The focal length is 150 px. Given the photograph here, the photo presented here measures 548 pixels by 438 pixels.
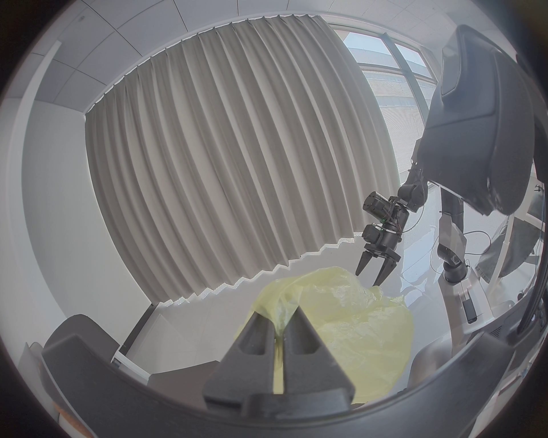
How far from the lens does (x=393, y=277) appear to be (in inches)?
33.07

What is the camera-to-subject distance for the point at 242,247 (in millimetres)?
1445

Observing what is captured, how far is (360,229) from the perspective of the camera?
1.500 metres

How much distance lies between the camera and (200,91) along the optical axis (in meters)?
1.020

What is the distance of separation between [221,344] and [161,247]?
1140 mm

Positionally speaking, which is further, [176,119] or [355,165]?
[355,165]

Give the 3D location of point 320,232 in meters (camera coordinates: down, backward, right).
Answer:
(0.136, -1.519, 0.494)

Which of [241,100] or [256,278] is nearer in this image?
[241,100]

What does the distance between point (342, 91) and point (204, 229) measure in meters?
1.990

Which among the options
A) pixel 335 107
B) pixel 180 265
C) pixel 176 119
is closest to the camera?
pixel 176 119

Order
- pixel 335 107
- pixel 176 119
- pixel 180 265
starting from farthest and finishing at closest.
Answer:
pixel 180 265 > pixel 335 107 > pixel 176 119

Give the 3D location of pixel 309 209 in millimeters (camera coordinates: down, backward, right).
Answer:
(-97, -1414, 349)

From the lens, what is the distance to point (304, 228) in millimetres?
1481

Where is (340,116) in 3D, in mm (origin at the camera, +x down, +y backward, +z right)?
(-1075, -1266, 702)

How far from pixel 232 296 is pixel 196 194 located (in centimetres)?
105.1

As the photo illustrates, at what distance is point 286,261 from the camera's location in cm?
148.3

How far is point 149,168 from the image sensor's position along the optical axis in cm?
115.7

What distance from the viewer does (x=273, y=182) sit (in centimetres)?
131.2

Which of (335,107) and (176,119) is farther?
(335,107)

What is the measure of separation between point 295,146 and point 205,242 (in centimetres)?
126.6

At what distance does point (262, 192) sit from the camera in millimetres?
1331

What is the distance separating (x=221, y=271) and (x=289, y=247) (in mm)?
759

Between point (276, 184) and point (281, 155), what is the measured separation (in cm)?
27.0
